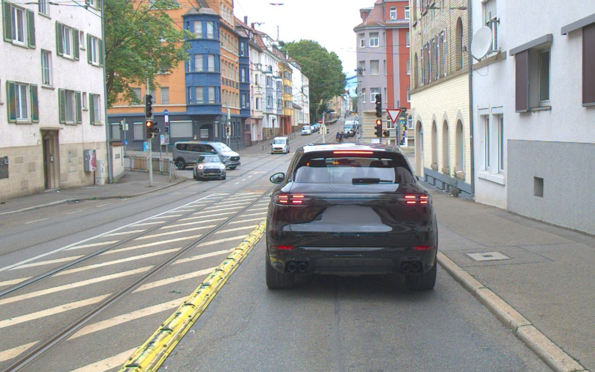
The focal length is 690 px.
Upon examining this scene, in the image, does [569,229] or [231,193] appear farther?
[231,193]

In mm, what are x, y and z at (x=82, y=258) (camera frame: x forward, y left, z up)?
(11208, 3408, -1085)

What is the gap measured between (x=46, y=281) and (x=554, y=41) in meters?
9.65

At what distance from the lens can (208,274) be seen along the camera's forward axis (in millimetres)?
9276

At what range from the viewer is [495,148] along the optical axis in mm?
18272

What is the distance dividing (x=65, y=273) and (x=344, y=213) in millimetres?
4517

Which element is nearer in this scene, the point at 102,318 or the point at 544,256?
the point at 102,318

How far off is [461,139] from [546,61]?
8.94 metres

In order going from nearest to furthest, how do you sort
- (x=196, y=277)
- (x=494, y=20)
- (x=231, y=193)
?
(x=196, y=277) < (x=494, y=20) < (x=231, y=193)

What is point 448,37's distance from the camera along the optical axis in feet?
80.1

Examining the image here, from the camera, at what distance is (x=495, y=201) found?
1830 centimetres

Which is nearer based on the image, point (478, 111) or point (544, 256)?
point (544, 256)

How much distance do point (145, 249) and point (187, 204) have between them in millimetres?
11335

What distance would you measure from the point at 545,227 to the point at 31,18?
2365cm

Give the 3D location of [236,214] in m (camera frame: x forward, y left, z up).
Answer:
(18.87, 1.64, -0.73)

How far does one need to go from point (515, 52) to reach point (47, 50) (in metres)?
22.4

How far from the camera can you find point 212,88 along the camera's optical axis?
247 ft

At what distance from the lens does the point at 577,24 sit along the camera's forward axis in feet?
37.1

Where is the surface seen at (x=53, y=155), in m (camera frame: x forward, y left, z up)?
(31.54, 10.89, 1.30)

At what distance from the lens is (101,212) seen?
21126mm

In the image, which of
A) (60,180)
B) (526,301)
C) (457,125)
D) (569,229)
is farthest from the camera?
(60,180)

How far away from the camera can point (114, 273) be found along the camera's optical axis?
958 centimetres

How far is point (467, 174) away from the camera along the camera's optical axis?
21871 millimetres
